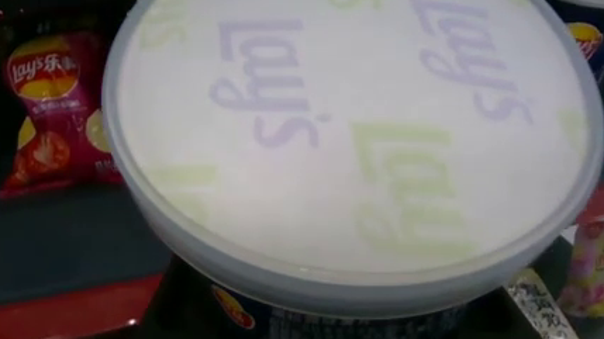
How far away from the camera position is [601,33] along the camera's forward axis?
0.46 metres

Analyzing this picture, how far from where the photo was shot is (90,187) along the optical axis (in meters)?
0.50

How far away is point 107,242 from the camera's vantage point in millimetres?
419

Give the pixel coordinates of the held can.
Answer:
(354, 131)

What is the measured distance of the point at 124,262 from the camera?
1.293 feet

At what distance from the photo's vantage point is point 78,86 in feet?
1.60

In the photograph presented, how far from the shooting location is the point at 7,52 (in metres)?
0.50

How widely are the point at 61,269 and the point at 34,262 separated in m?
0.03

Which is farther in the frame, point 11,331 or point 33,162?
point 33,162

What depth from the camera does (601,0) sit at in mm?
447

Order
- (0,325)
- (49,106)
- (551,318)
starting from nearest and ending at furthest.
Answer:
(0,325) → (49,106) → (551,318)

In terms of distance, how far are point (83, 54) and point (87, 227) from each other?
0.20 metres

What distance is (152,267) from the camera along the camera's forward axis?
385 mm

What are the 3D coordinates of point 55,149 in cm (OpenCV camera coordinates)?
(-26.1, -2.1, 48.0)

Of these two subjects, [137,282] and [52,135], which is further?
[52,135]

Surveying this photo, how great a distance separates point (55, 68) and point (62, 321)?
10.63 inches

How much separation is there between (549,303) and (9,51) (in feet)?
3.18

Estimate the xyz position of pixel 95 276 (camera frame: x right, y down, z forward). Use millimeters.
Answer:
(-175, 91, 377)
